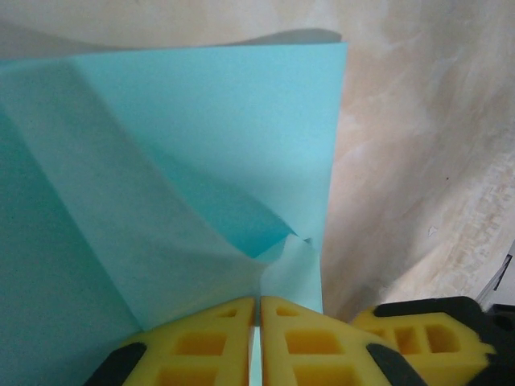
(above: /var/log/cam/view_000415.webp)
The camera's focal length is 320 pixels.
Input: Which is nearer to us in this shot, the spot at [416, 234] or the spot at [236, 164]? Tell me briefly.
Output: Should be the spot at [236, 164].
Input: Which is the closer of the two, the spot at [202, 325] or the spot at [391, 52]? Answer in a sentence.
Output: The spot at [202, 325] is closest.
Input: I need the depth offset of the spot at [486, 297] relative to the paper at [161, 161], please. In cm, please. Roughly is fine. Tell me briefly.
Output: About 50cm.
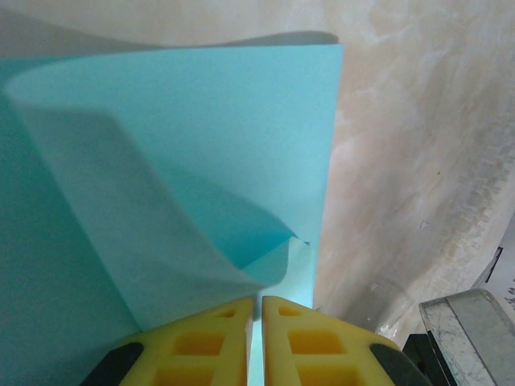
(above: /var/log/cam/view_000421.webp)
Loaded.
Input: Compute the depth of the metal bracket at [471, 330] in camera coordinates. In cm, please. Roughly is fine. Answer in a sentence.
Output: The depth is 10cm.
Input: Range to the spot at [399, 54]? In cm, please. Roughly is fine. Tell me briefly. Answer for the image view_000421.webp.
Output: 10cm or so.
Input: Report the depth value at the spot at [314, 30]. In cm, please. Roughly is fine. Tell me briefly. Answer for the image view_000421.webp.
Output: About 7cm from the camera.
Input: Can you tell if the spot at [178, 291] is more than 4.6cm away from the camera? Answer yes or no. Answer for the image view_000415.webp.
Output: yes
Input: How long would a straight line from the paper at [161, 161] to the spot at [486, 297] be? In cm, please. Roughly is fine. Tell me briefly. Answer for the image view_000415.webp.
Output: 69cm or so.
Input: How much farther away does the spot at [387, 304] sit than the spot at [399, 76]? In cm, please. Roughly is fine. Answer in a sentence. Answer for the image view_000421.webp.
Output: My estimate is 9cm.
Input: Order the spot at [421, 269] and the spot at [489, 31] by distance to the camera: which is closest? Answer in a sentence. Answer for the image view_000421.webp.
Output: The spot at [489, 31] is nearer the lens.
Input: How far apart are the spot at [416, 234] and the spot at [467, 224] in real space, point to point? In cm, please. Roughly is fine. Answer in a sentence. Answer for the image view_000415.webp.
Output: I'd say 11cm.
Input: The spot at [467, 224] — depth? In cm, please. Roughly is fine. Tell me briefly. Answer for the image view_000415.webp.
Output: 24cm or so.
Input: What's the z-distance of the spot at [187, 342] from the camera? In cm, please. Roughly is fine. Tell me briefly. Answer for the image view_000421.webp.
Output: About 7cm.
